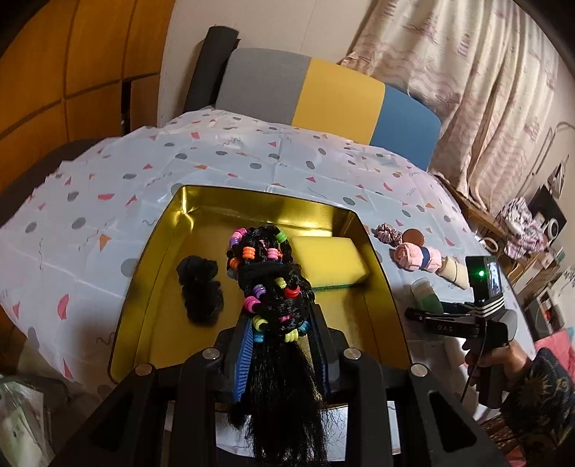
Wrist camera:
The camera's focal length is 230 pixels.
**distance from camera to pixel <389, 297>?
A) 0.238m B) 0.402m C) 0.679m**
A

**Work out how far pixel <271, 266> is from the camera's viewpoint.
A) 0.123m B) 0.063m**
A

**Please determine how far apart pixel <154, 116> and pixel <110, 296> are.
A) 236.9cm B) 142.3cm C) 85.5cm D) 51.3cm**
B

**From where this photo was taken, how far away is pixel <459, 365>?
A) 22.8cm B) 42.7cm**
A

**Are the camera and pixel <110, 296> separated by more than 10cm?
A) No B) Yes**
B

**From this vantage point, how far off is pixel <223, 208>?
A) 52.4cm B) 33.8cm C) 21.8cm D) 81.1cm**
B

